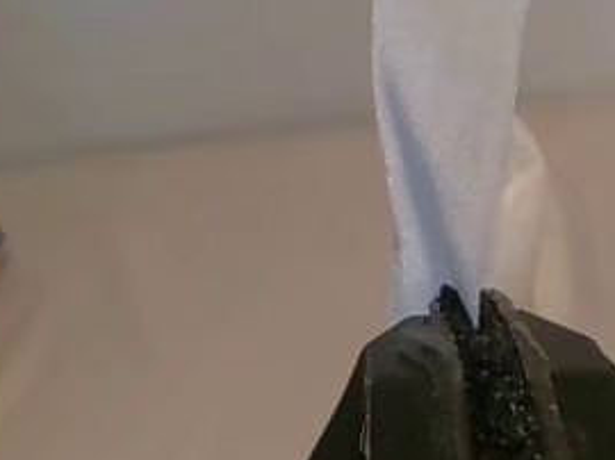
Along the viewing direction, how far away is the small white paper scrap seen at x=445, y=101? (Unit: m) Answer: about 0.113 meters
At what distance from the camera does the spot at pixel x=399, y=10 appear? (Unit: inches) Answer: about 4.8 inches
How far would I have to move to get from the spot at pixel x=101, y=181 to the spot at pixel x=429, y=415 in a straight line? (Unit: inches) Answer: about 35.6 inches
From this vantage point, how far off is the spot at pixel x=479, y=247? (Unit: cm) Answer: about 10.3 centimeters
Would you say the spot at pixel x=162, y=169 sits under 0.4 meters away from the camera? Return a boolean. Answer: false
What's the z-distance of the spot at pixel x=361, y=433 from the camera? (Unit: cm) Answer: about 7.5 centimeters
